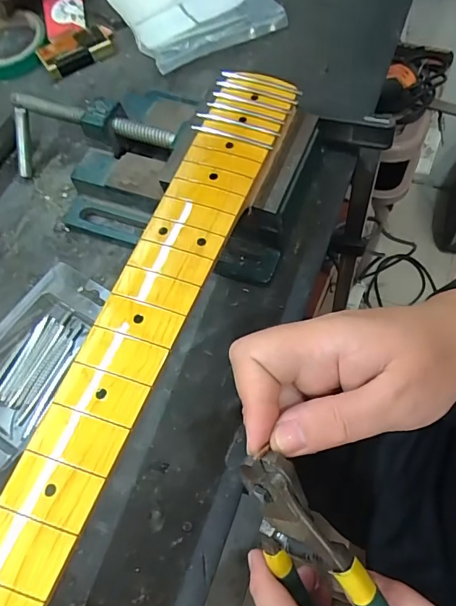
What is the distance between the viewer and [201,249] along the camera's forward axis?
286 mm

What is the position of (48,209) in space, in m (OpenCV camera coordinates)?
(-0.150, -0.075, 0.416)

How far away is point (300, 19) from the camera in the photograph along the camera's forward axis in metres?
0.487

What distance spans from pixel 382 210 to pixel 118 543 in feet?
2.534

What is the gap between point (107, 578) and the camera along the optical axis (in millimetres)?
261

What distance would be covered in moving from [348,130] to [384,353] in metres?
0.251

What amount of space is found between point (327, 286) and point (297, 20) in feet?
1.214

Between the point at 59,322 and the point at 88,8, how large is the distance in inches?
15.36

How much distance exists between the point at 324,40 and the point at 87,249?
322 mm

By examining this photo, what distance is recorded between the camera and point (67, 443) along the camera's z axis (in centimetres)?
23.4

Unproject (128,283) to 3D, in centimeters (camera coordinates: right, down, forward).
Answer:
(-5.8, -0.8, 28.0)

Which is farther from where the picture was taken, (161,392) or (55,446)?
(161,392)

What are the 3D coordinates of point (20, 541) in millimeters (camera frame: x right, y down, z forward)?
(-99, 118, 212)

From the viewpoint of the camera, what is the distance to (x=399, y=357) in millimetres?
190

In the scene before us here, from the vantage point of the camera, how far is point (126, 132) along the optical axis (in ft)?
1.260

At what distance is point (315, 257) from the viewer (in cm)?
35.2

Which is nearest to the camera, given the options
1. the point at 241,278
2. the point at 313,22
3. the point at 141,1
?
the point at 241,278

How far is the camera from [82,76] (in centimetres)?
49.8

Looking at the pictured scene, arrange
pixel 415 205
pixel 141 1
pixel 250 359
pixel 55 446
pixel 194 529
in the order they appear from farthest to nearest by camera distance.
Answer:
pixel 415 205, pixel 141 1, pixel 194 529, pixel 55 446, pixel 250 359

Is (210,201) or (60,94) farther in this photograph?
(60,94)

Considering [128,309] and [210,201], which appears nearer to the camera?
[128,309]

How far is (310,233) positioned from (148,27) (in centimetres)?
31.8

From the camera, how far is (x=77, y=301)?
0.354 metres
